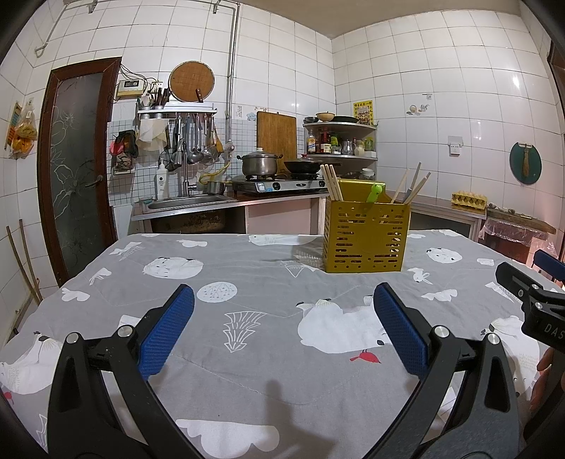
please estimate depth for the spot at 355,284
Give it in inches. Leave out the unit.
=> 13.3
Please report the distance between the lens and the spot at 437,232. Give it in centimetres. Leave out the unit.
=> 57.9
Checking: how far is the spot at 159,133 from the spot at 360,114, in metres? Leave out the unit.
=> 1.955
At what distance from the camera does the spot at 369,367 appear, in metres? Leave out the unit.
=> 0.171
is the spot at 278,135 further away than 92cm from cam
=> yes
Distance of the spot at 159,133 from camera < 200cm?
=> yes
